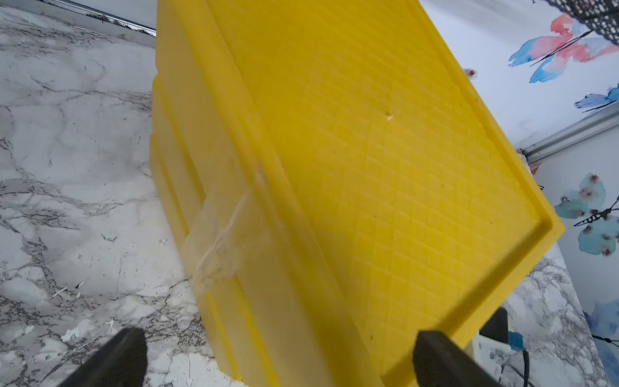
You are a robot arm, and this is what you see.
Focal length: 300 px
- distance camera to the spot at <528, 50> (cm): 47.5
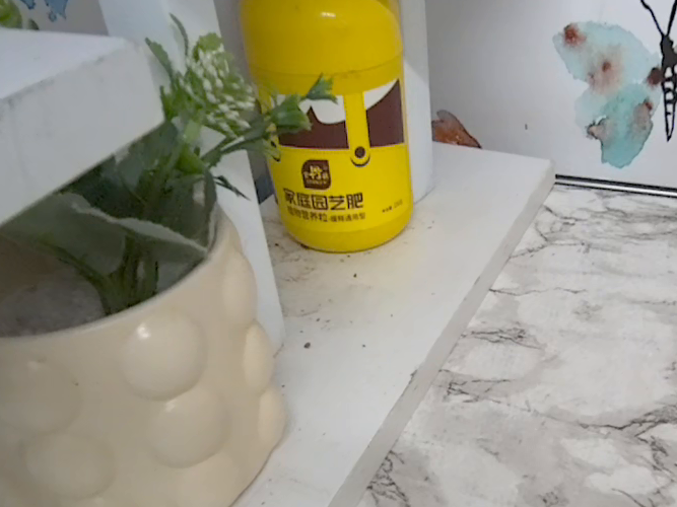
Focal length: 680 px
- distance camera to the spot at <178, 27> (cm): 25.1
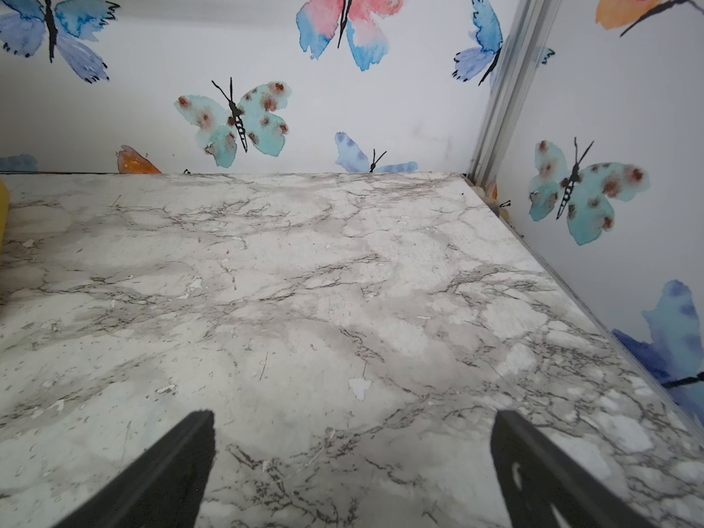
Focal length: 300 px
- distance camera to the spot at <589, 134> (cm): 32.9
